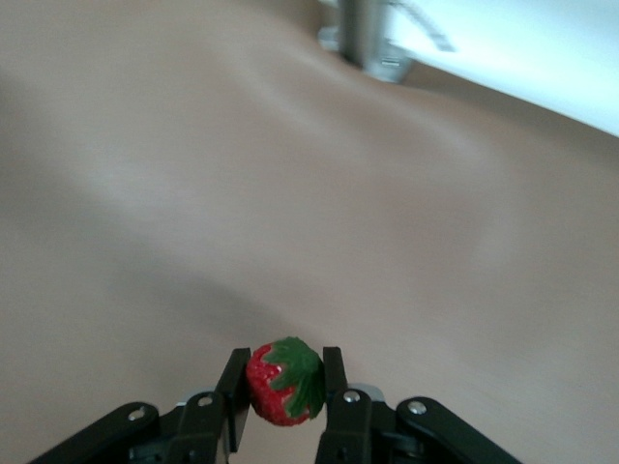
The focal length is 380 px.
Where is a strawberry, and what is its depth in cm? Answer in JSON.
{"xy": [284, 371], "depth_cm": 13.9}
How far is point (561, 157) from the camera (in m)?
0.293
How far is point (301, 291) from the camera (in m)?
0.282
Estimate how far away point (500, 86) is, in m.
0.305
